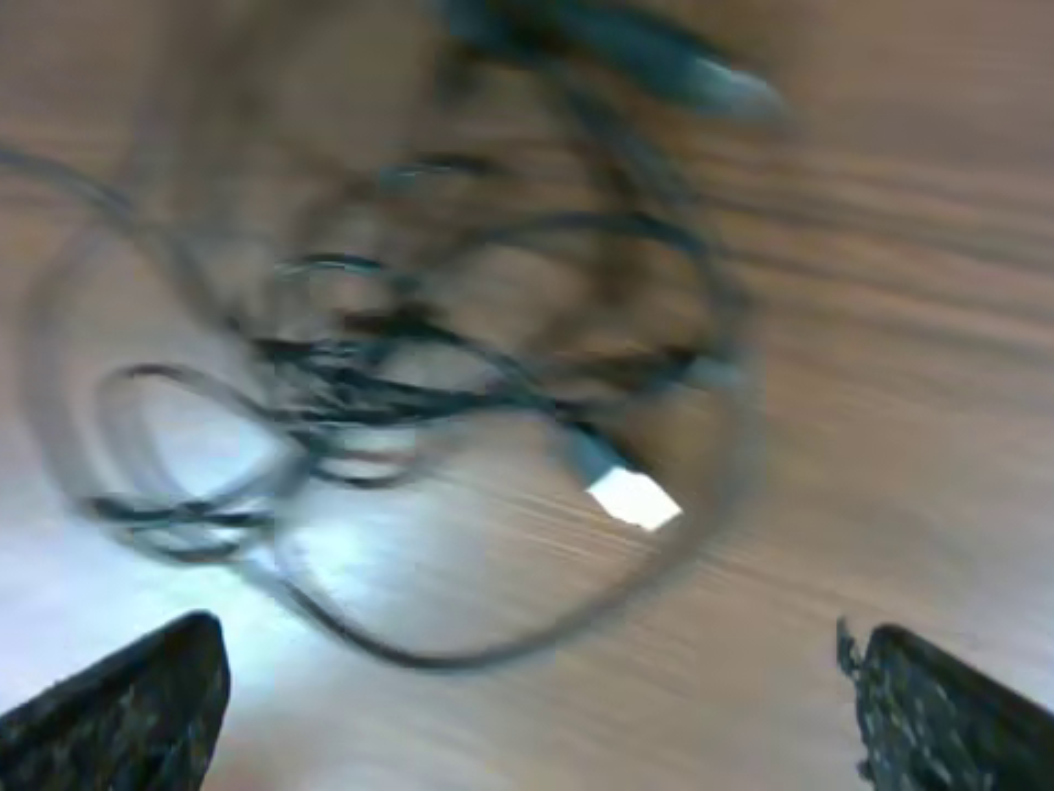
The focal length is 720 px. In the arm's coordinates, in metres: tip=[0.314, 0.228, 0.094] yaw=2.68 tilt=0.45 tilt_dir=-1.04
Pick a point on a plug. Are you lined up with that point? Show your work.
Plug: at (635, 502)
Where the gripper would land: (698, 456)
Error right in the picture ~ -0.017 m
Error up in the picture ~ -0.014 m
Picture right, in the arm's axes = (cos(yaw), sin(yaw)) = (cos(2.68), sin(2.68)) = (-0.895, 0.445)
Picture up, in the arm's axes = (-sin(yaw), cos(yaw)) = (-0.445, -0.895)
Move = error right * picture right + error up * picture up = -0.017 * (-0.895, 0.445) + (-0.014) * (-0.445, -0.895) = (0.021, 0.005) m
New position = tip + move = (0.314, 0.228) + (0.021, 0.005) = (0.335, 0.233) m
Distance to move = sqrt(0.021**2 + 0.005**2) = 0.022 m
Lined up (within 0.02 m)? 0.022 >= 0.02, so no
